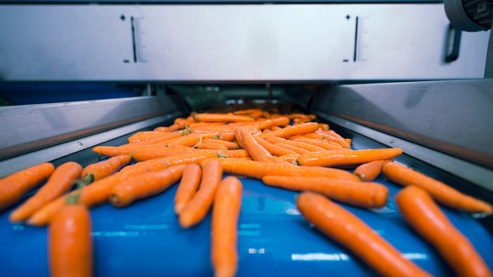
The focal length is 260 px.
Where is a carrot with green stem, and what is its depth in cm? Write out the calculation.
Location: (280, 170)
Edges: (201, 164), (359, 179)
Apparent size = √((359 - 201)² + (179 - 164)²) = 159 px
Actual size ≈ 18.0 cm
Depth = focal length × actual size / apparent size = 260 × 18.0 / 159 = 29.4 cm
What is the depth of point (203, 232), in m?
0.211
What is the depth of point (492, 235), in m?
0.204
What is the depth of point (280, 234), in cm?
21.1
